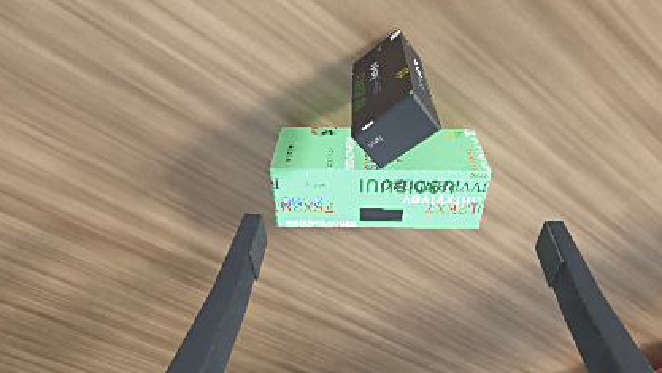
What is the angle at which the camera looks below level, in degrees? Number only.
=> 55
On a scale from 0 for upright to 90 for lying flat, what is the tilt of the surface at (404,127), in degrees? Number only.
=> 90
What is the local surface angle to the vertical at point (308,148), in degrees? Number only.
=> 0
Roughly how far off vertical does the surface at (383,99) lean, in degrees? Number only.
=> 0
